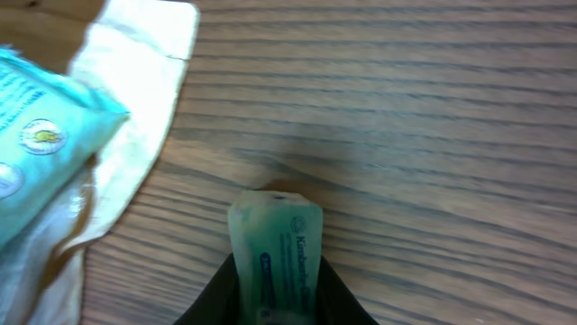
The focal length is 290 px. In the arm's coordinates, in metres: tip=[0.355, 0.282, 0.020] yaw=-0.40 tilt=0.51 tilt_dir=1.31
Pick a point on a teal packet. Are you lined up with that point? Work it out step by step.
Teal packet: at (275, 220)
Spot straight below the gripper: (285, 268)
Offset right in the image ~ 0.000 m
Offset up in the image ~ 0.018 m
Image right, in the arm's axes = (cos(yaw), sin(yaw)) = (cos(-0.40), sin(-0.40)) = (0.921, -0.389)
Image up, in the arm's axes = (-sin(yaw), cos(yaw)) = (0.389, 0.921)
Move = offset right * image right + offset up * image up = 0.000 * (0.921, -0.389) + 0.018 * (0.389, 0.921) = (0.007, 0.017) m
New position = tip + move = (0.355, 0.282) + (0.007, 0.017) = (0.362, 0.299) m
Length of the move = sqrt(0.007**2 + 0.017**2) = 0.018 m
Lined up (within 0.02 m)? 0.018 < 0.02, so yes
